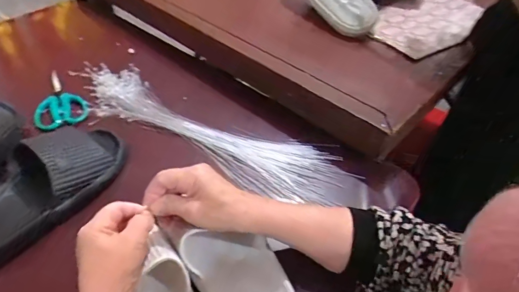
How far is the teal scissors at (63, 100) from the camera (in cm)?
64.7
